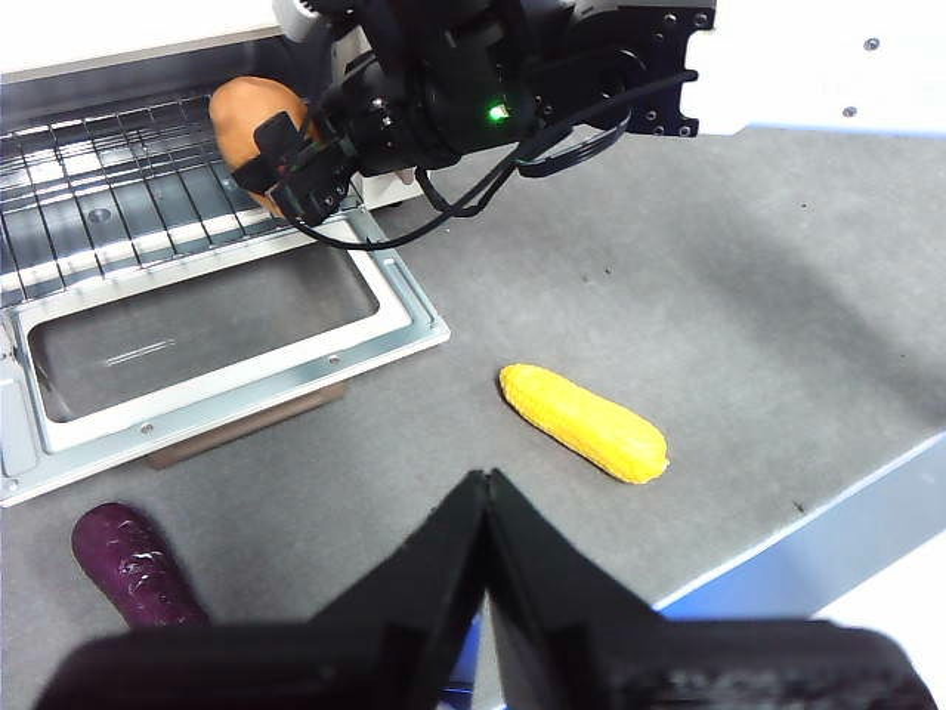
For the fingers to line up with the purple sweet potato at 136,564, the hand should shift 19.5cm left.
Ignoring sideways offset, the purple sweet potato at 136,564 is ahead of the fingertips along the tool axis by 20.7cm.
